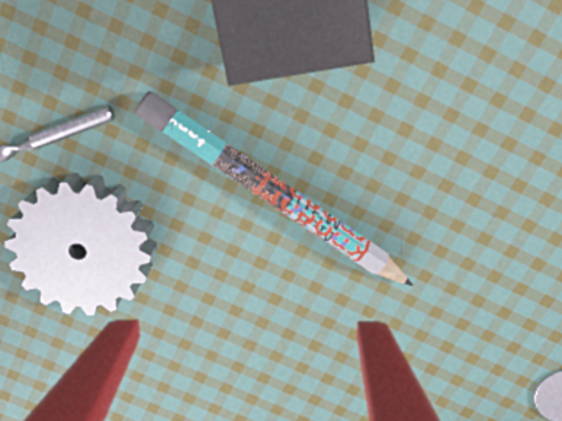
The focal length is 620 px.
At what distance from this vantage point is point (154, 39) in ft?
0.70

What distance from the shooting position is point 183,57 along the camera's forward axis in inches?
8.53

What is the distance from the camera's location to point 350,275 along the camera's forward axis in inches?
9.68

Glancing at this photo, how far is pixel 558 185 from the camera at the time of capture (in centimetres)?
22.9

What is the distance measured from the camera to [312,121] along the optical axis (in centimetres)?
22.3

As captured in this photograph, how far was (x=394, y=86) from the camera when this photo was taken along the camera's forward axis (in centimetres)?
21.8

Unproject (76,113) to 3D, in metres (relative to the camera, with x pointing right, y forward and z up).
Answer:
(-0.075, 0.226, 0.035)

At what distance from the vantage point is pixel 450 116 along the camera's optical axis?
0.22 metres

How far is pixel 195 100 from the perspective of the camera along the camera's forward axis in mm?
222
